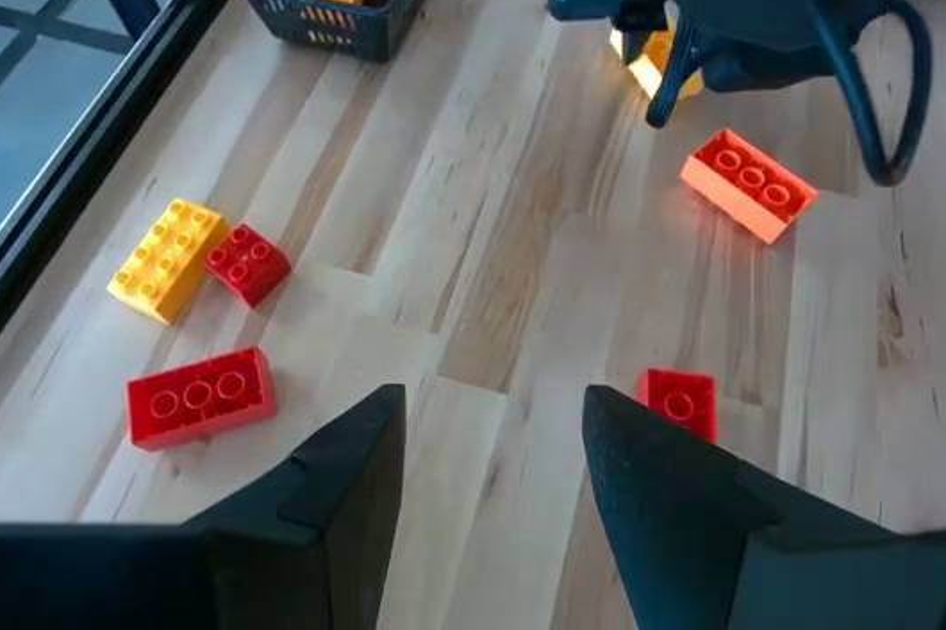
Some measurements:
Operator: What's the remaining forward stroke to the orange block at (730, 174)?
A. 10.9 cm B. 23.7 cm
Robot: B.
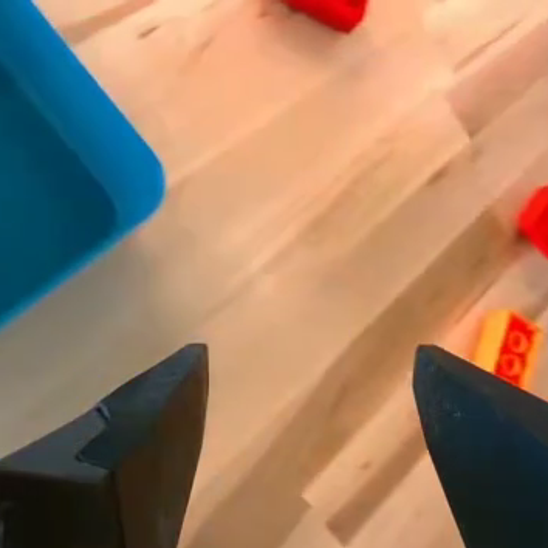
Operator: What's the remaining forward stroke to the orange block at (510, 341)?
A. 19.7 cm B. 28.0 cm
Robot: A.
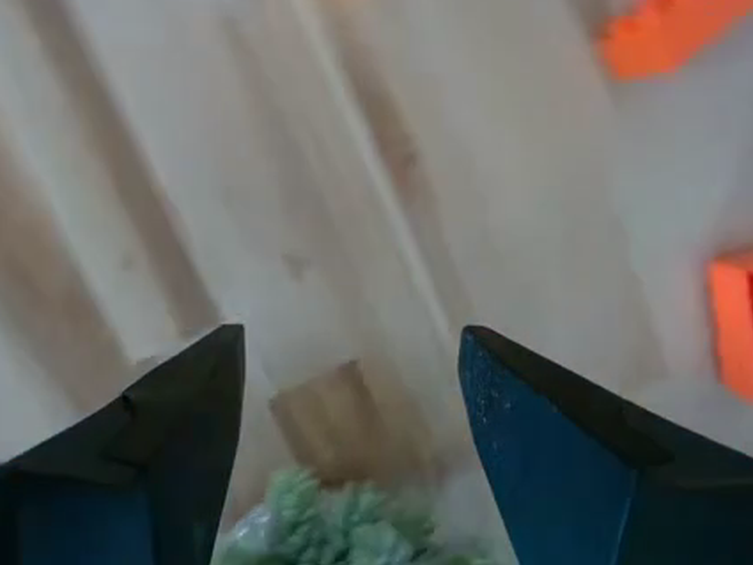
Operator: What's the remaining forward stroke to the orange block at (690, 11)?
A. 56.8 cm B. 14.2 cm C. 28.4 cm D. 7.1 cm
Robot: B.
